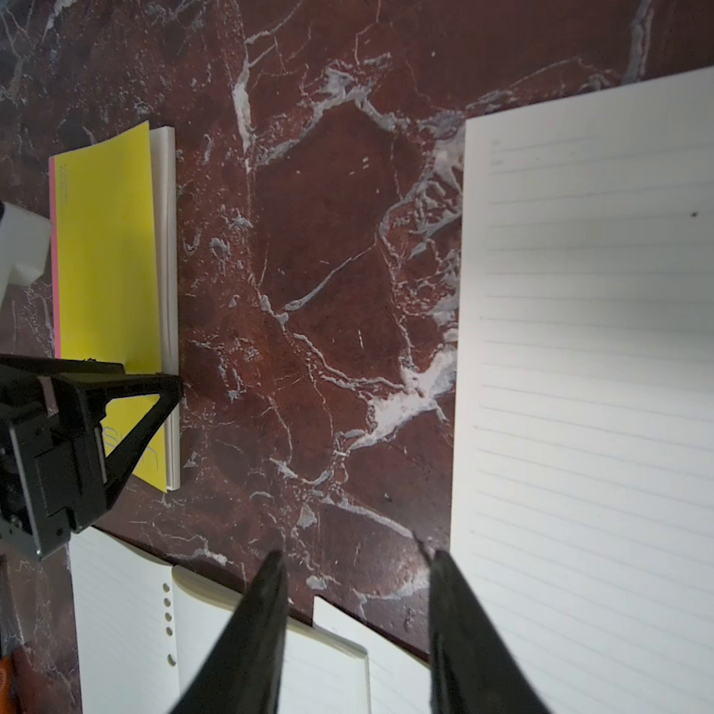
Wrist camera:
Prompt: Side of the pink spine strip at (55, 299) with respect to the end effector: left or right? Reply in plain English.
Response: Left, judging by the image.

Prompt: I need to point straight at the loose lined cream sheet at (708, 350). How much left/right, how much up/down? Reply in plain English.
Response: Needs 105 millimetres to the right and 26 millimetres up to point at the loose lined cream sheet at (708, 350).

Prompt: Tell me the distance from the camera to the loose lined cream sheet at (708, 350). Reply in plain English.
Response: It's about 127 millimetres away.

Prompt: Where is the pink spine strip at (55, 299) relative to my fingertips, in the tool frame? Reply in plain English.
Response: Measured from the fingertips in gripper coordinates, the pink spine strip at (55, 299) lies 250 millimetres to the left, 47 millimetres down and 261 millimetres forward.

